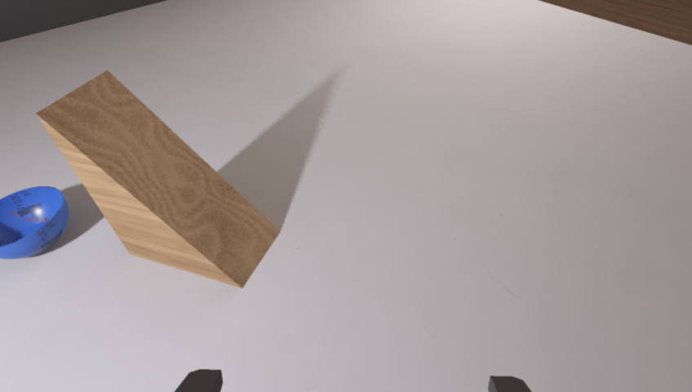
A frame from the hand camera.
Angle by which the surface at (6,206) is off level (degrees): 80
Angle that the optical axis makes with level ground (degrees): 42
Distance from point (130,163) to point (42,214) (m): 0.206
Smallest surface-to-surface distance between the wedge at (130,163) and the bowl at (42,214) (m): 0.072
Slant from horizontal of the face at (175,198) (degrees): 50
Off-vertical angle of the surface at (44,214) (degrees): 44
